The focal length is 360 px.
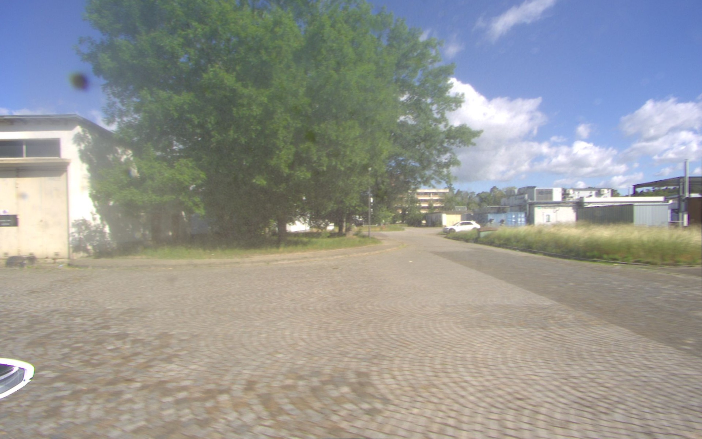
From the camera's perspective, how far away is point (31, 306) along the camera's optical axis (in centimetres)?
688

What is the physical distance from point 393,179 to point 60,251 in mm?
21723

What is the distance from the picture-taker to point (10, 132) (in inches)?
585

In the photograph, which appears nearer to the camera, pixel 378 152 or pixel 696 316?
pixel 696 316

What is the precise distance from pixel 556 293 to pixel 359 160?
951cm

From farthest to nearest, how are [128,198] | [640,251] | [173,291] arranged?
1. [640,251]
2. [128,198]
3. [173,291]

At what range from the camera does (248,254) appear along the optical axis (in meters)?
15.9

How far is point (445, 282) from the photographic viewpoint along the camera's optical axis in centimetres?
931

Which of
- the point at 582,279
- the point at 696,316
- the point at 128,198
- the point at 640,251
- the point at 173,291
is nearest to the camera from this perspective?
the point at 696,316

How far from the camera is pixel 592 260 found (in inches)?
586

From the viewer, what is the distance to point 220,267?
13.3 metres

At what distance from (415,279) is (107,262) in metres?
11.4

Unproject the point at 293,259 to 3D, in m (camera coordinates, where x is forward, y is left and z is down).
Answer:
(15.17, 2.44, 1.38)

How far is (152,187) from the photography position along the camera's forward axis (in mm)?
13866

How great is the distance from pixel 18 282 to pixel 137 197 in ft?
14.2

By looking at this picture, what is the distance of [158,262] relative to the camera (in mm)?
13648

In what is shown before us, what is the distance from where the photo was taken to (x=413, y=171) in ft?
92.2

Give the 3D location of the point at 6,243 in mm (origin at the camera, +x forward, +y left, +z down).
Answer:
(15011, 14420, 680)

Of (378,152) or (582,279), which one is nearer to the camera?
(582,279)

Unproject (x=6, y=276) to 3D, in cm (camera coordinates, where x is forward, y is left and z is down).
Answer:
(1077, 1036, 144)

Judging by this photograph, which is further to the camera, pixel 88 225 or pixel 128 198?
pixel 88 225

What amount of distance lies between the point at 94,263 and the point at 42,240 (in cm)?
408

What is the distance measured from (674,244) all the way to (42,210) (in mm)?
25296
